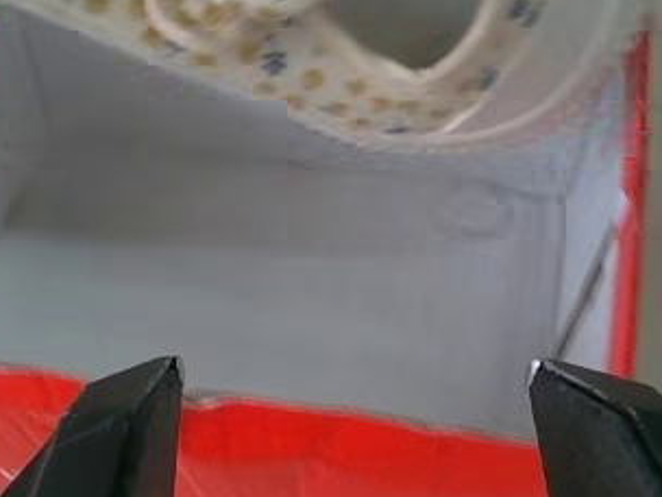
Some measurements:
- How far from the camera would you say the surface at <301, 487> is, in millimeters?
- 171 mm
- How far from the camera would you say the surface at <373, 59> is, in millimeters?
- 182 mm
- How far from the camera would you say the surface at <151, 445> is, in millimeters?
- 78 mm
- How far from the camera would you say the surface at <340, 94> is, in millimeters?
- 187 mm
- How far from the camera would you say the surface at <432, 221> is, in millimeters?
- 274 mm
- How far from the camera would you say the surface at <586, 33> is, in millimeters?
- 184 mm
